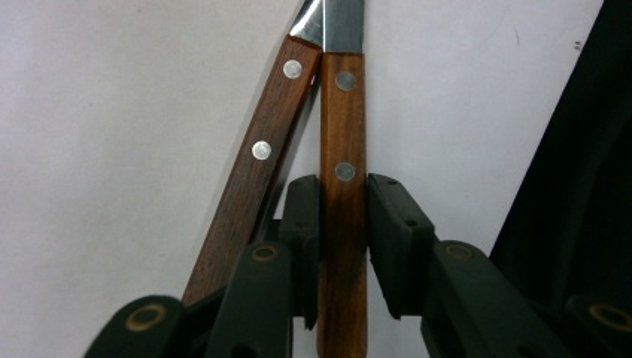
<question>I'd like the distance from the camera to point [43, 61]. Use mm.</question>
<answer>108 millimeters.</answer>
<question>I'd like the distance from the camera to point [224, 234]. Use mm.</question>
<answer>102 millimeters.</answer>
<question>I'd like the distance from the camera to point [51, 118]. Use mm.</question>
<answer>109 millimeters.</answer>
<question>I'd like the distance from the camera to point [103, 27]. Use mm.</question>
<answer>109 millimeters.</answer>
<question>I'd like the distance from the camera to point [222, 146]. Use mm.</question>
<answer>110 millimeters.</answer>
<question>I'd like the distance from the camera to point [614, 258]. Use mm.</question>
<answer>147 millimeters.</answer>
